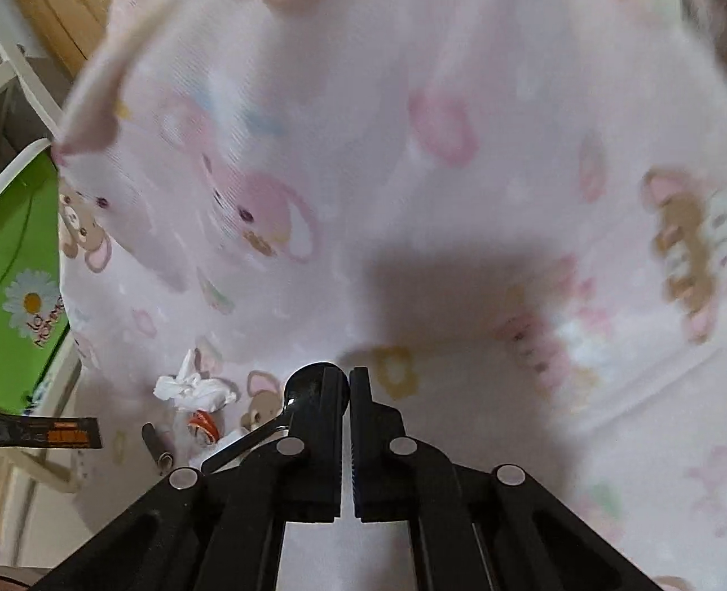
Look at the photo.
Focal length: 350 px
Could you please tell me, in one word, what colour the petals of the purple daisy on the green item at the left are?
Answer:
White
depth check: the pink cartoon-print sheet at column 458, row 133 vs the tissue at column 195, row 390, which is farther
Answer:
the tissue
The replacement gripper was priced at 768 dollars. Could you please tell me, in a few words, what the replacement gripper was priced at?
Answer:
768 dollars
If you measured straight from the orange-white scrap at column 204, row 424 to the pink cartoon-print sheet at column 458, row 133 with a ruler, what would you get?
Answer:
approx. 8.7 inches
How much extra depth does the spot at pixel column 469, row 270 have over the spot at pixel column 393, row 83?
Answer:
approx. 2.0 inches
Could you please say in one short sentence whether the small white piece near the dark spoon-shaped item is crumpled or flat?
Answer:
The small white piece is crumpled.
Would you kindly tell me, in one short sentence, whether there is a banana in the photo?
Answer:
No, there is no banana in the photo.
